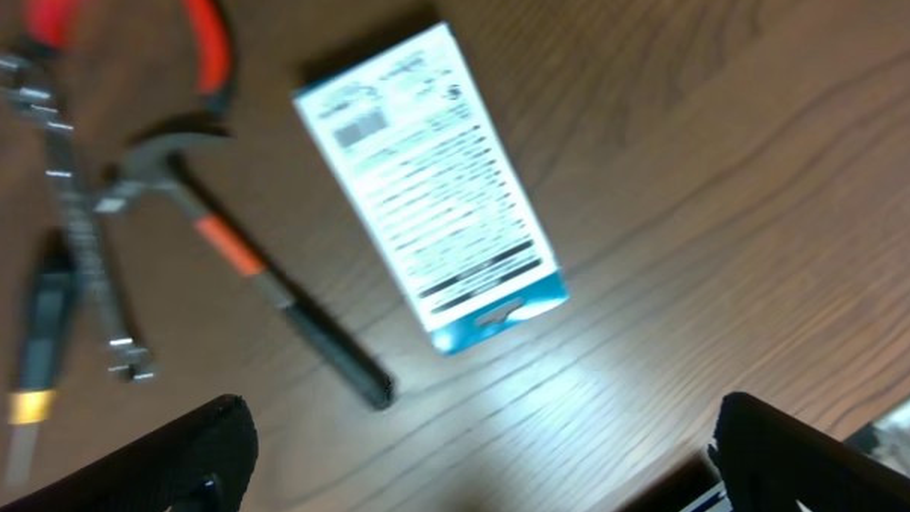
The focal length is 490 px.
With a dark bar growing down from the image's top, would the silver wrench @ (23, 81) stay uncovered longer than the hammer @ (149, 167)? no
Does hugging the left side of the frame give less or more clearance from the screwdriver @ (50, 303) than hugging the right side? less
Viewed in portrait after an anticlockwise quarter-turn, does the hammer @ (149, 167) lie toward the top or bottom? bottom
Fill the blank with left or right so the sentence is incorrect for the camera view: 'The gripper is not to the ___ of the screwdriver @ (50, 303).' right
